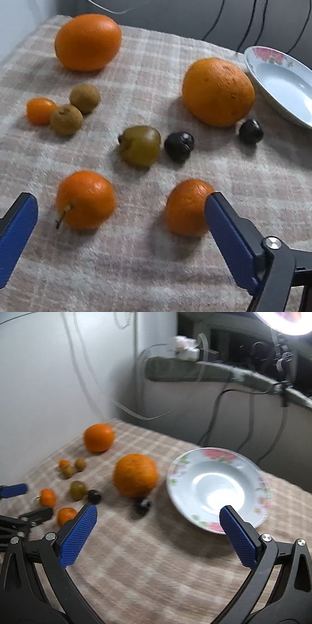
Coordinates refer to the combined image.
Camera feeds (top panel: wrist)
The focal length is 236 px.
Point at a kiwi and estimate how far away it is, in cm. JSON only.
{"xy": [140, 145], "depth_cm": 16.9}
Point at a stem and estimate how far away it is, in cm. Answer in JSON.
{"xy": [66, 210], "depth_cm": 12.7}
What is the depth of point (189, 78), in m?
0.213
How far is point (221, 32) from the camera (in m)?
0.459
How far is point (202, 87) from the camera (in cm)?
20.0
